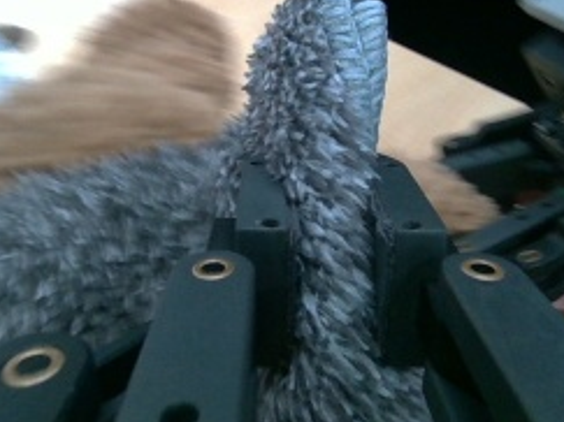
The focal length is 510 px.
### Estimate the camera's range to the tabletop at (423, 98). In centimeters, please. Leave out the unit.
39.1

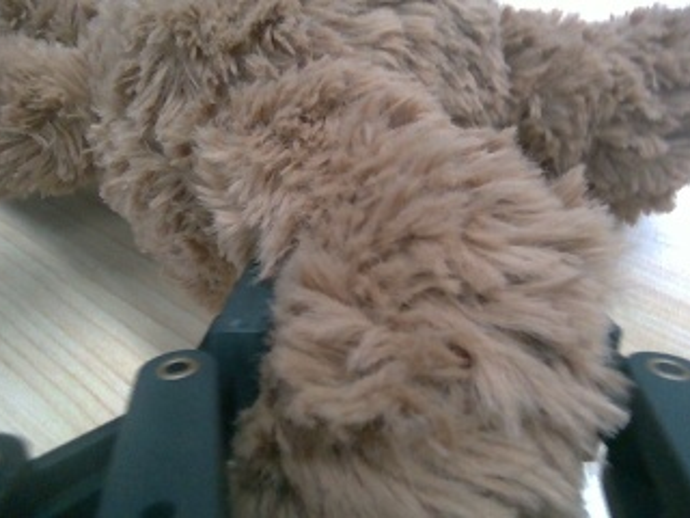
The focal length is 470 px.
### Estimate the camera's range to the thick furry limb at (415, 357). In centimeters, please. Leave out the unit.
6.4

